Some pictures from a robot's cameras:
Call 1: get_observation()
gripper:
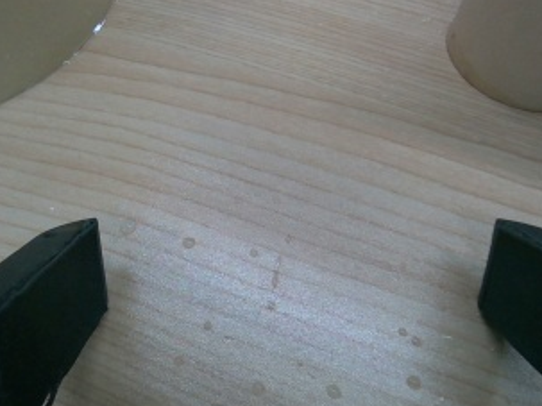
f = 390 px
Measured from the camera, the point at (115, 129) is 12.0 centimeters away.
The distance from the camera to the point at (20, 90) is 12.4 centimeters.
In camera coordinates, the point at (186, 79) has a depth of 13.0 centimeters.
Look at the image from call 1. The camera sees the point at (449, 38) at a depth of 13.6 centimeters.
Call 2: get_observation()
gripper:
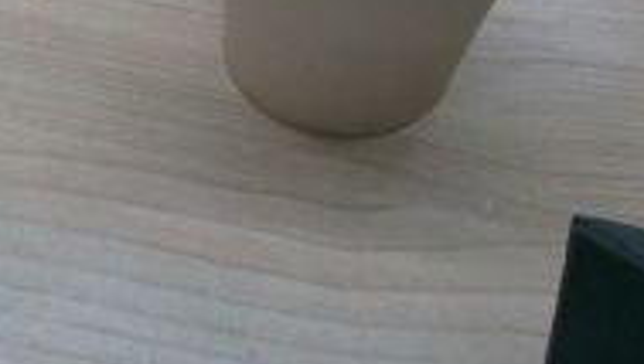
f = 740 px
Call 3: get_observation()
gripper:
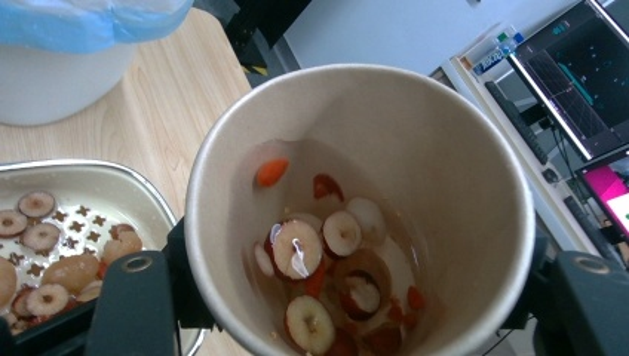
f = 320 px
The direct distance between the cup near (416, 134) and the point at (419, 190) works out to 2.2 centimeters.
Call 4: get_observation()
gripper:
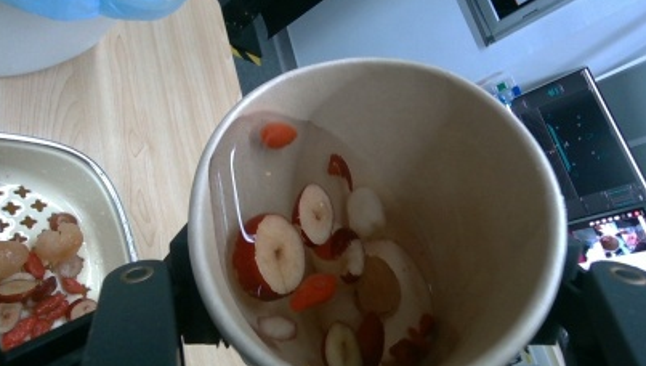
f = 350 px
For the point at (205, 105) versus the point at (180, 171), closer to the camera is the point at (180, 171).
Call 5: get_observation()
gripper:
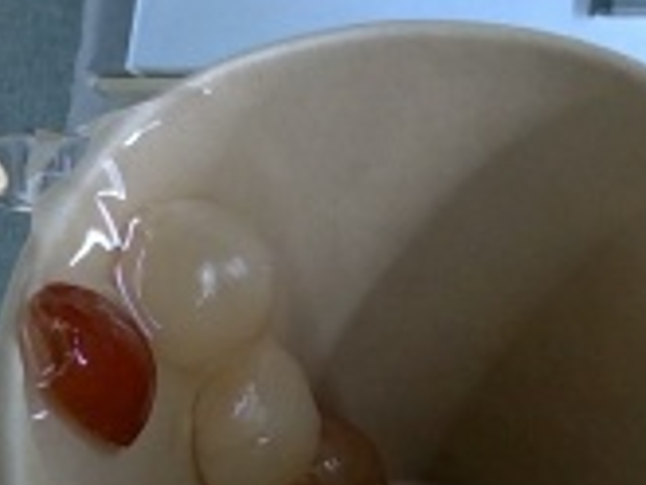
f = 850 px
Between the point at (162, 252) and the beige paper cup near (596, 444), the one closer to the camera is the point at (162, 252).
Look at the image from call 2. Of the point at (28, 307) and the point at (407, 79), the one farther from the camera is the point at (407, 79).
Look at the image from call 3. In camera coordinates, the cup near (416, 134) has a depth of 10.0 centimeters.
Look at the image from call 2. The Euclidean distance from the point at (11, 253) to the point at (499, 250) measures 9.8 centimeters.
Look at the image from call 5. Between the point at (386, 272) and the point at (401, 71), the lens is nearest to the point at (401, 71).
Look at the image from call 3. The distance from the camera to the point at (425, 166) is 10.4 centimeters.
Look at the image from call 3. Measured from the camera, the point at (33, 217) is 18.3 centimeters away.
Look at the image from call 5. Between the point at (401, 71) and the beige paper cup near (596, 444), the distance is 6.3 centimeters.
